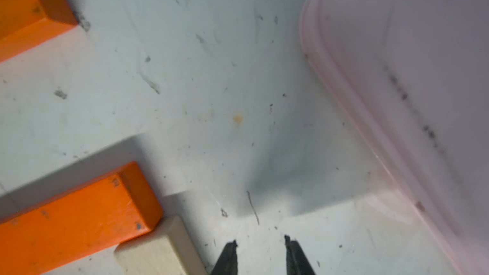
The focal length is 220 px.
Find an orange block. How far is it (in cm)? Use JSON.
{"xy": [109, 211], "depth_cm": 9.4}
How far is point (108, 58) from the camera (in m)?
0.092
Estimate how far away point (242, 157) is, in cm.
10.1
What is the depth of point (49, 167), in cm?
10.5
